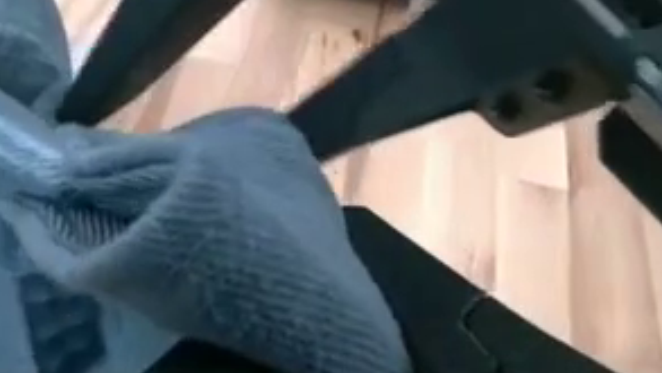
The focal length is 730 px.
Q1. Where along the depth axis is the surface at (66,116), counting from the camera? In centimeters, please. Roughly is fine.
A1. 13 centimeters

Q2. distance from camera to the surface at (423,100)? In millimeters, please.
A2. 126 millimeters

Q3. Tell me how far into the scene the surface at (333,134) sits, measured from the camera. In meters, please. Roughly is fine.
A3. 0.13 meters

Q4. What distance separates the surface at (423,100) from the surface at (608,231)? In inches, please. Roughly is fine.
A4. 15 inches

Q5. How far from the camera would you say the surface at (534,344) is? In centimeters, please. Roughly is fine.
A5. 7 centimeters

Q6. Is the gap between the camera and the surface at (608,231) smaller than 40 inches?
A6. yes

